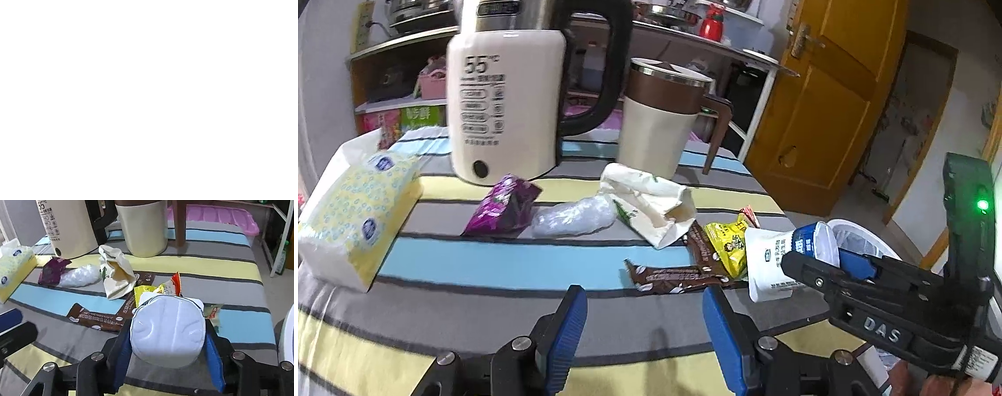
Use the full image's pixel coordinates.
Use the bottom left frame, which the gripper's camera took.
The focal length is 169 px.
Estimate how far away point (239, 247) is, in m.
0.294
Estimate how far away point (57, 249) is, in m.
0.300
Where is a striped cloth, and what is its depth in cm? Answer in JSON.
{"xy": [208, 267], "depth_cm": 25.4}
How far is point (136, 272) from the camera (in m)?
0.259
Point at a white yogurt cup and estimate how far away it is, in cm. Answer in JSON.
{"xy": [168, 336], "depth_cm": 9.9}
